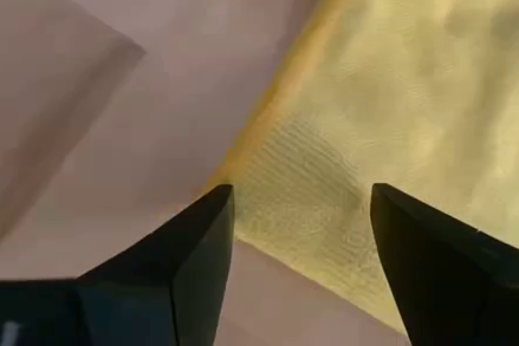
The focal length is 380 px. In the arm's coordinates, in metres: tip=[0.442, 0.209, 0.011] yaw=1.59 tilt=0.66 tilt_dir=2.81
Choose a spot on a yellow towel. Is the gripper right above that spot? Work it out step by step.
Yellow towel: at (448, 96)
Where the gripper would land: (293, 202)
Gap right in the image ~ 0.061 m
Gap up in the image ~ 0.040 m
Image right, in the arm's axes = (cos(yaw), sin(yaw)) = (cos(1.59), sin(1.59)) = (-0.019, 1.000)
Image up, in the arm's axes = (-sin(yaw), cos(yaw)) = (-1.000, -0.019)
Move = gap right * image right + gap up * image up = 0.061 * (-0.019, 1.000) + 0.040 * (-1.000, -0.019) = (-0.041, 0.060) m
Goal = tip + move = (0.442, 0.209) + (-0.041, 0.060) = (0.401, 0.269) m
Length of the move = sqrt((-0.041)**2 + 0.060**2) = 0.073 m
Lined up (within 0.02 m)? 0.073 >= 0.02, so no
